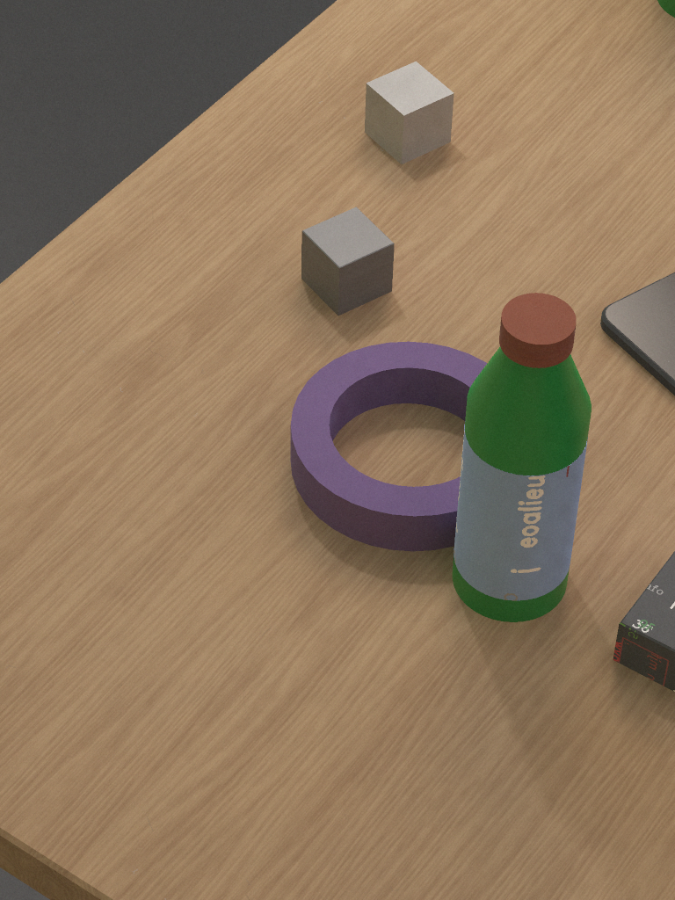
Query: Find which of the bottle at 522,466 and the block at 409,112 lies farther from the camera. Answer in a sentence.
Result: The block is the more distant one.
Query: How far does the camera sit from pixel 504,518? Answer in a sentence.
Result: Pixel 504,518 sits about 994 millimeters away.
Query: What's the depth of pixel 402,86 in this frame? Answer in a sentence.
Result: I'd estimate 1248 millimeters.
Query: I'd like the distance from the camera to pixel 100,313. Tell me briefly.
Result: Roughly 1172 millimeters.
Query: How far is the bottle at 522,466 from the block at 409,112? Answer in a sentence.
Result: My estimate is 323 millimeters.
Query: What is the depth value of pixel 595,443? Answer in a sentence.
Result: The depth is 1118 millimeters.
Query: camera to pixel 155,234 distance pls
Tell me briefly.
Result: About 1213 millimeters from the camera.
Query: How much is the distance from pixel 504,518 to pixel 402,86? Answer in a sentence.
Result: It's about 338 millimeters.
